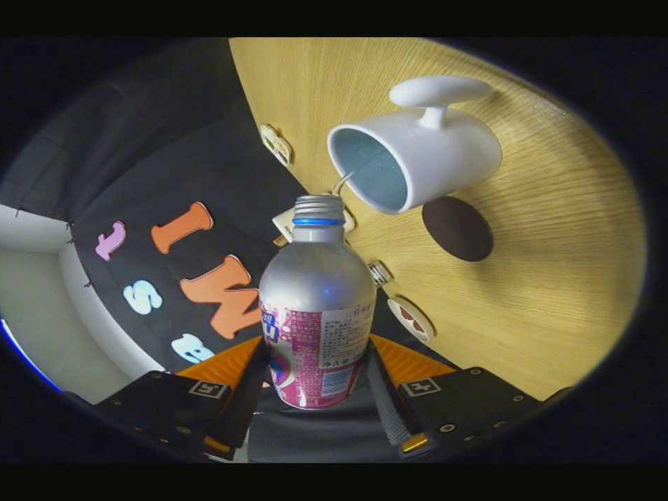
<question>distance camera the bottle located at (316, 284)
Give it in centimetres. Number only.</question>
<answer>10.2</answer>
<question>Width across the bottle located at (316, 284), please. Give it in centimetres. Number only.</question>
<answer>5.8</answer>
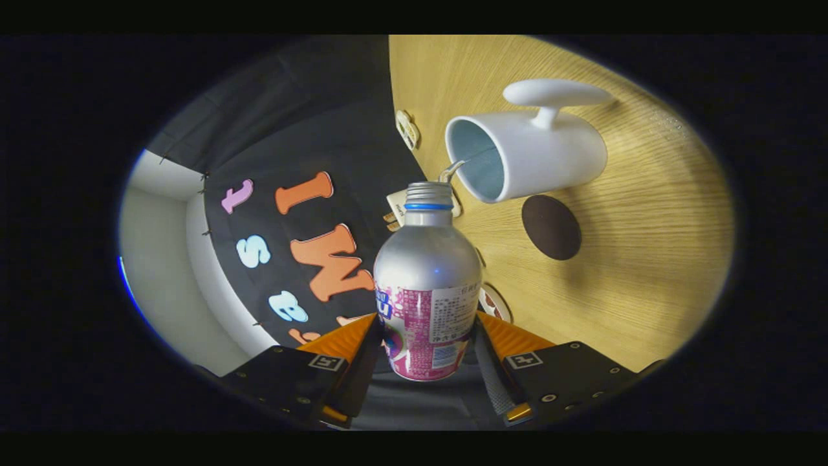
<question>distance camera the dark round coaster located at (550, 224)
Give it in centimetres. Number only.</question>
<answer>21.6</answer>
